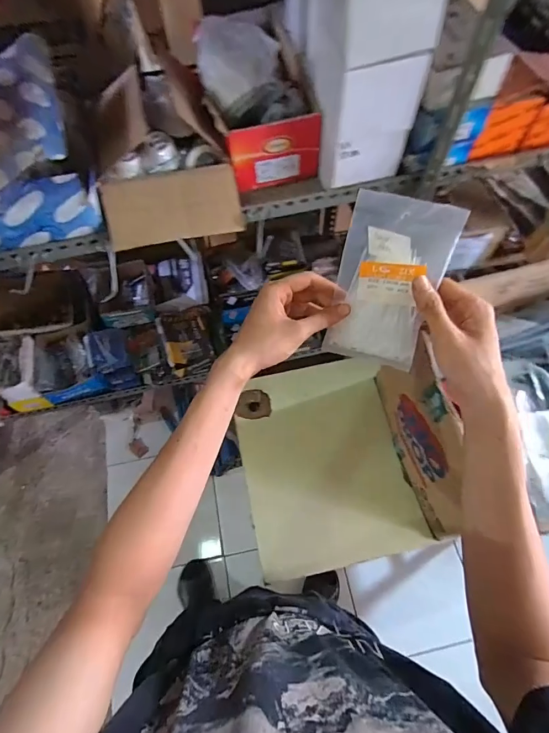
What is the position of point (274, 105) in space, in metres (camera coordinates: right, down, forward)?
(0.000, -0.408, 0.605)

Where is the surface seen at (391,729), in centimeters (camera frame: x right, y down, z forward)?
(7.5, 23.4, 24.8)

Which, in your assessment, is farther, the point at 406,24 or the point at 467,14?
the point at 467,14

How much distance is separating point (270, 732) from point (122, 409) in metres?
1.368

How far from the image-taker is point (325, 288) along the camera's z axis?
1.290 ft

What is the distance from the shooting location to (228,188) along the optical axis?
617 mm

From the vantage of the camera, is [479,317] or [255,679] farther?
[479,317]

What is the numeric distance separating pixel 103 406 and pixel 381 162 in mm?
1251

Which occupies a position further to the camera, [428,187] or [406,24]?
[428,187]

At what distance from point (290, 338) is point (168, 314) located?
809 millimetres

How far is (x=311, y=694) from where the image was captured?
288 millimetres

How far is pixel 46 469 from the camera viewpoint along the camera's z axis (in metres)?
1.521

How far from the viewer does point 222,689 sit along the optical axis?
0.291 meters

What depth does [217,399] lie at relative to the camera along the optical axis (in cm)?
36.4

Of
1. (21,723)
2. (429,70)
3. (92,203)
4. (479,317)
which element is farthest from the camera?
(92,203)

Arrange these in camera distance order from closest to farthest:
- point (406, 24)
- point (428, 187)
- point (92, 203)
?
point (406, 24) < point (92, 203) < point (428, 187)

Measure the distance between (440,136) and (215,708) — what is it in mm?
719

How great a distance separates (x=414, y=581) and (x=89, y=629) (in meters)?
1.181

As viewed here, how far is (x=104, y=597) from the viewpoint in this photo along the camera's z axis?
0.299 metres

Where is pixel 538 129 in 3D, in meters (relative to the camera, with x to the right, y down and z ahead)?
(0.445, -0.399, 0.651)

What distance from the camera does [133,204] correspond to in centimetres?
59.2

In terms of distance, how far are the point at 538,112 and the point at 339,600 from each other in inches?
54.56

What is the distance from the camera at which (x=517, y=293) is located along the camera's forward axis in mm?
625
